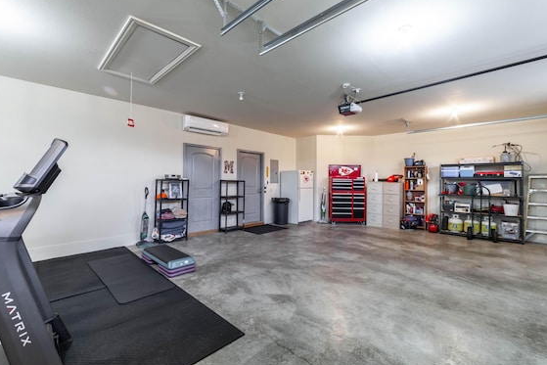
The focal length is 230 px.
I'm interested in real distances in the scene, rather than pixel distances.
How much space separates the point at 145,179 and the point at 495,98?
657 centimetres

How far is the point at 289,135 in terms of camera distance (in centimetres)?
741

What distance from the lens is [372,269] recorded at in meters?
3.49

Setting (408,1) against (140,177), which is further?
(140,177)

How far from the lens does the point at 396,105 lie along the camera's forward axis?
14.4 ft

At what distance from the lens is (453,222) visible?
5.99m

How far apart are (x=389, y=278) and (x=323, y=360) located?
1875 mm

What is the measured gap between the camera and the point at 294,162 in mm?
7940

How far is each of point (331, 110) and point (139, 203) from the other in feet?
14.0

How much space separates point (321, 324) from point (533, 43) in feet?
11.9

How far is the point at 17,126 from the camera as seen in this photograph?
11.3 feet

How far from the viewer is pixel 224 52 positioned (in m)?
2.63

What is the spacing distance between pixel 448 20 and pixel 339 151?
5.49m

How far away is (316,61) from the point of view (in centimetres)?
280

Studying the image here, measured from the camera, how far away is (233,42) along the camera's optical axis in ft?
8.01

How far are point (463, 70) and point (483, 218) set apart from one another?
14.4ft

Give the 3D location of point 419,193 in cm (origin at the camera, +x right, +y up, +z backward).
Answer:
(417, -30, -675)

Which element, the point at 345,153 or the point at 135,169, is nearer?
the point at 135,169

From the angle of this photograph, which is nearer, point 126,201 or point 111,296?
point 111,296

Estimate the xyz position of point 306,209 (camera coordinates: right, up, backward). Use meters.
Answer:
(1.02, -0.84, -7.24)

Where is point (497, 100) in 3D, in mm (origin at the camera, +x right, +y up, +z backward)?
(3900, 1439, -4114)

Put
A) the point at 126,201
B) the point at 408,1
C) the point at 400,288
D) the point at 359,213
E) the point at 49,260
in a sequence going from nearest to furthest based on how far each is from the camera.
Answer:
1. the point at 408,1
2. the point at 400,288
3. the point at 49,260
4. the point at 126,201
5. the point at 359,213

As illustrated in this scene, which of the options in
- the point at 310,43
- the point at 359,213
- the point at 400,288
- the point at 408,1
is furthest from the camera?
the point at 359,213
